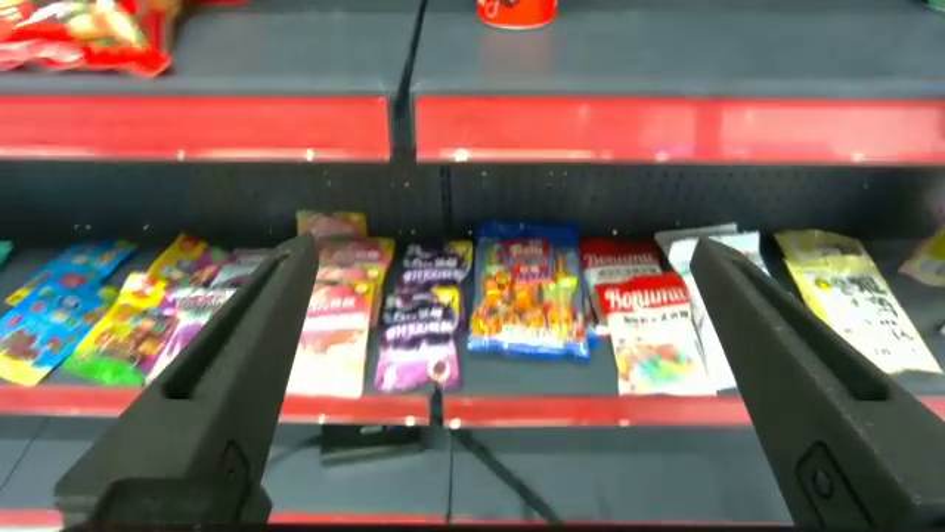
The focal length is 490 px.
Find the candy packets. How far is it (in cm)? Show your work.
Position in the image: (516, 288)
Edges: (474, 285), (585, 293)
Span in the image = √((585 − 474)² + (293 − 285)²) = 111 px
Actual span ≈ 15.7 cm
Distance = focal length × actual span / span in the image = 490 × 15.7 / 111 = 69.3 cm
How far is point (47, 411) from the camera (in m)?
0.631
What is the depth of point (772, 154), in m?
0.314
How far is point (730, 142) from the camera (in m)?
0.312
